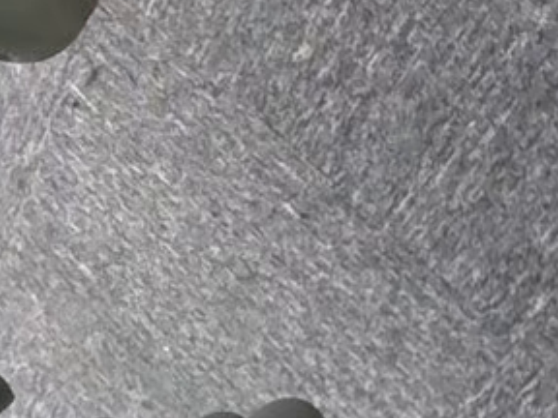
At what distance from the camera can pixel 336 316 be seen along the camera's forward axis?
724mm

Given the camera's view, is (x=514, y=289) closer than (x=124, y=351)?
Yes

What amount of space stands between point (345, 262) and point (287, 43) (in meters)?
0.18

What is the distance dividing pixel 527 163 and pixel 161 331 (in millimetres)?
404

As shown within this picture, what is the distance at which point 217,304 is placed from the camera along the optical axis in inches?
31.39

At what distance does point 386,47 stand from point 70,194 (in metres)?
0.40

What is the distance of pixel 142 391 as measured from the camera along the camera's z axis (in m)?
0.89

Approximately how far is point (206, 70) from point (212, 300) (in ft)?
0.71

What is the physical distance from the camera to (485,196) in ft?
2.06

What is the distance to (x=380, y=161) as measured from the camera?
0.67 meters

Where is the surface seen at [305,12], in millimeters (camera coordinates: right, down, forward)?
(17, -154, 677)

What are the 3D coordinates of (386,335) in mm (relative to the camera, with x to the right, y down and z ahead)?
(82, 102, 701)

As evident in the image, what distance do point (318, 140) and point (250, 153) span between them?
0.07 m

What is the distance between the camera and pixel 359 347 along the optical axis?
71.8 cm

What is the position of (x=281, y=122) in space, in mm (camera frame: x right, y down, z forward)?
(-1, -71, 713)

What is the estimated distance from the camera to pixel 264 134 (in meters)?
0.72

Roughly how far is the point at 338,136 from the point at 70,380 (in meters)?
0.48

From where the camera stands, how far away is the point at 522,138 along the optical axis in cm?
60.7

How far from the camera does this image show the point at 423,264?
670 millimetres
